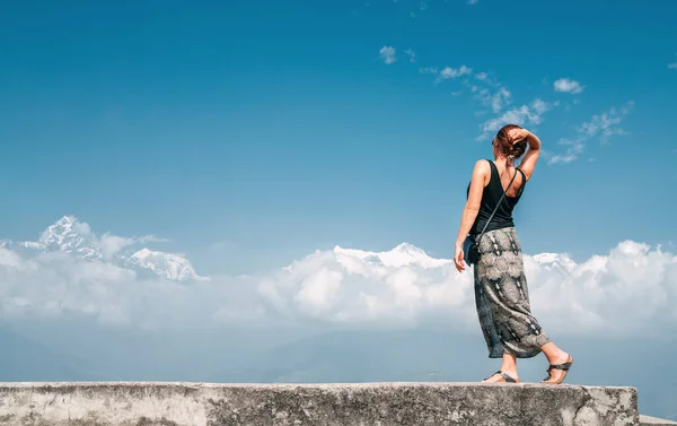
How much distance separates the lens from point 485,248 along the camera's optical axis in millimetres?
4695

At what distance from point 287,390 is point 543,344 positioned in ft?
6.78

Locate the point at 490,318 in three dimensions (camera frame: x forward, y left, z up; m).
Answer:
(4.70, -1.27, -0.88)

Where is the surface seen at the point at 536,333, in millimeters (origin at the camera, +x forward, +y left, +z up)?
(4449, -1569, -956)

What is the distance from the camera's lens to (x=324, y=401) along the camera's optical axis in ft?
12.5

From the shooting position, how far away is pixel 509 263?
15.2 feet

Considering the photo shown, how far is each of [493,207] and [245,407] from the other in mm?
2588

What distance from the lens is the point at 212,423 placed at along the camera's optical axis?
152 inches

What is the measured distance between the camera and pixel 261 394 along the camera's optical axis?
3834 millimetres

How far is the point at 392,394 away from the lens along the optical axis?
3814 mm

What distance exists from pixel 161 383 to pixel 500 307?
2679 millimetres

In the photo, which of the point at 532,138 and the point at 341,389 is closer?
the point at 341,389

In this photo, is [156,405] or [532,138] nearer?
[156,405]

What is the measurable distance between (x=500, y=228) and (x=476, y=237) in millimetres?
214

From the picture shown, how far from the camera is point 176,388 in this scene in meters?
3.93

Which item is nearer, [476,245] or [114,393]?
[114,393]

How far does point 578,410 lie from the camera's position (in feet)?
12.8

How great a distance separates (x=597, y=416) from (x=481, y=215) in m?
1.76

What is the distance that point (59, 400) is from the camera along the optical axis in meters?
4.11

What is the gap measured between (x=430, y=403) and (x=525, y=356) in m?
1.12

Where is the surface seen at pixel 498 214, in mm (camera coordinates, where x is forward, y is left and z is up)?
(4812, -1368, -10)
